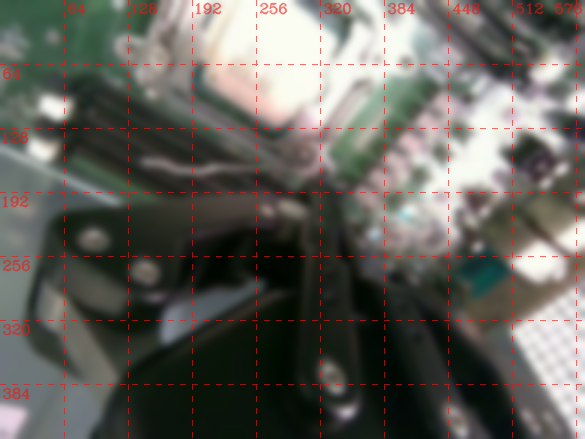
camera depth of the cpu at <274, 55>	0.135m
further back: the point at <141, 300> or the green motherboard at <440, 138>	the green motherboard at <440, 138>
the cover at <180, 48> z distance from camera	0.133m
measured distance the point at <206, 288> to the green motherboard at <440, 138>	0.121m
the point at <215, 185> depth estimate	0.172m
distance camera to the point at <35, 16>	0.133m
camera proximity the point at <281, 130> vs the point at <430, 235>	the point at <281, 130>
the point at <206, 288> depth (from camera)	0.105m
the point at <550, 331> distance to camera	0.162m
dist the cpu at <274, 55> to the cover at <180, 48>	0.035m
